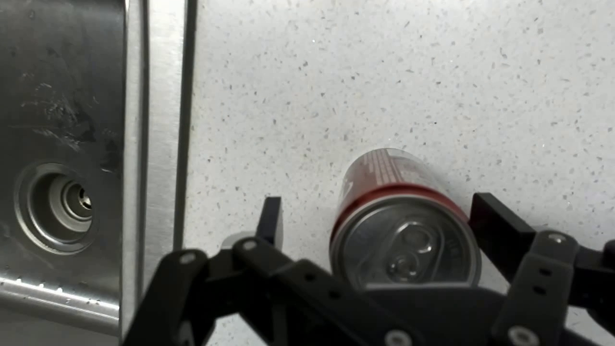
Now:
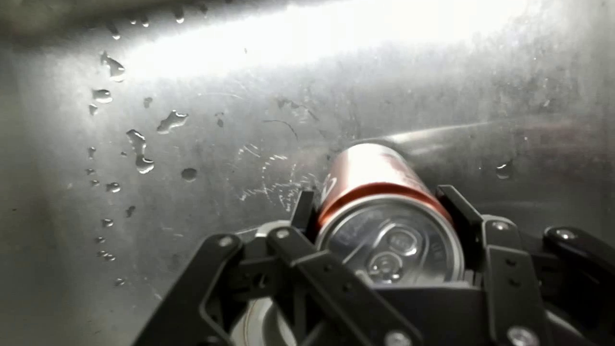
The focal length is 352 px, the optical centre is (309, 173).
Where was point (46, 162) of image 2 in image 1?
out of view
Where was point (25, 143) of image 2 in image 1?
out of view
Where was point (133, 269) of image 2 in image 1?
out of view
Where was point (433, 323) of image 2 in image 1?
on the gripper
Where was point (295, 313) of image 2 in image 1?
on the gripper
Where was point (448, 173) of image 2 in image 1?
hidden
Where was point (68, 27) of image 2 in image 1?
out of view
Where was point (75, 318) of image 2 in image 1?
out of view
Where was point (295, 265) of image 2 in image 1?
on the gripper
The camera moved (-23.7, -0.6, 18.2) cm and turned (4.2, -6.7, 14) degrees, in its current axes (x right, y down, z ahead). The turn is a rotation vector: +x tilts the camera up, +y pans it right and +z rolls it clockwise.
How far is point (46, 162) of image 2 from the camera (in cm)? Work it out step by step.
Same point in image 1: out of view, so can't triangulate
Depth ~ 23.1 cm
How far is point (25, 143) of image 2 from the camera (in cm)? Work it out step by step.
Same point in image 1: out of view, so can't triangulate
Depth ~ 22.3 cm
